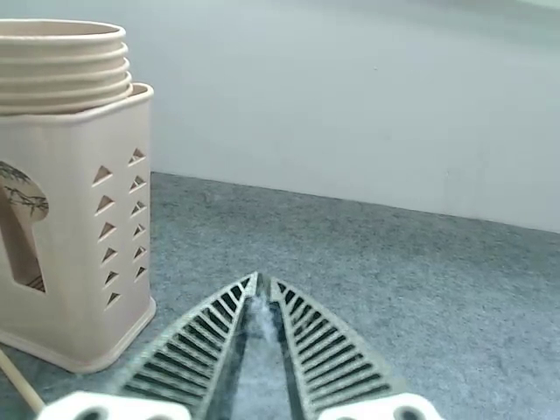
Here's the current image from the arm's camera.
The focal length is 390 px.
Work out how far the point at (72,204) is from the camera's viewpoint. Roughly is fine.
18 cm
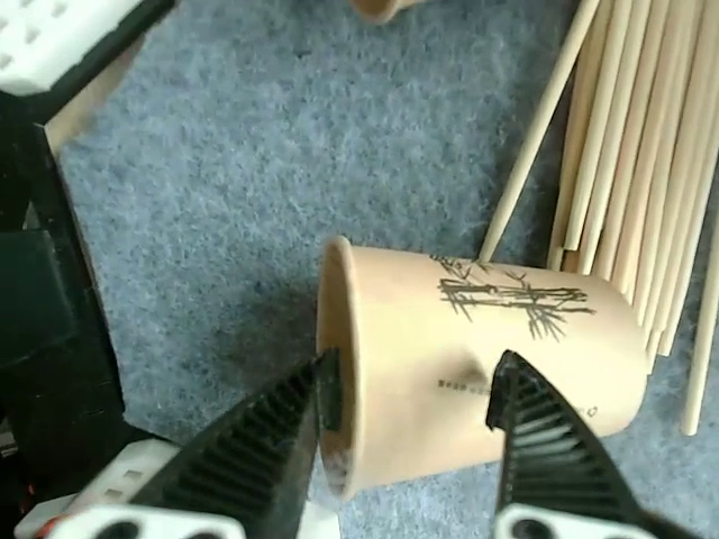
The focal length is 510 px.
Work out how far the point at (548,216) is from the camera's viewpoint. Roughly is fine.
19 cm
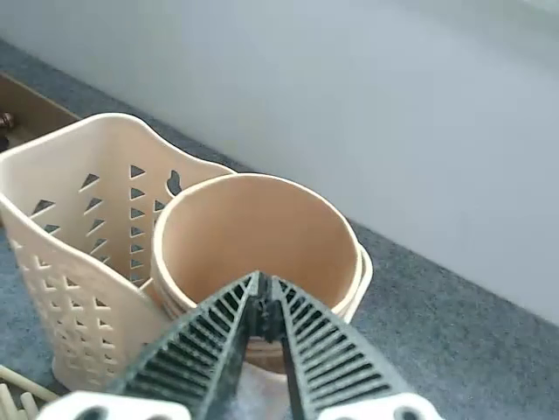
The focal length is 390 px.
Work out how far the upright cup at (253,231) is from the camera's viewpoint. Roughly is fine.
18 cm
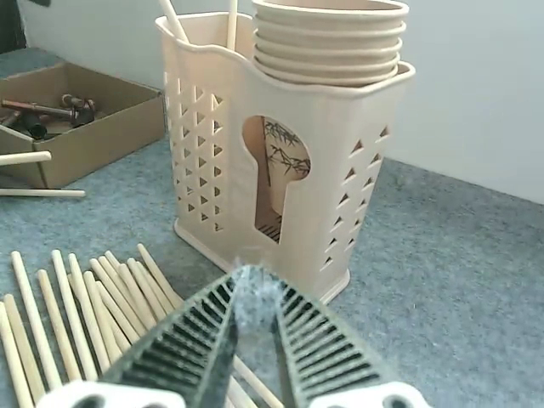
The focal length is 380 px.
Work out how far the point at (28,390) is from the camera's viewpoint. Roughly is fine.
20 cm
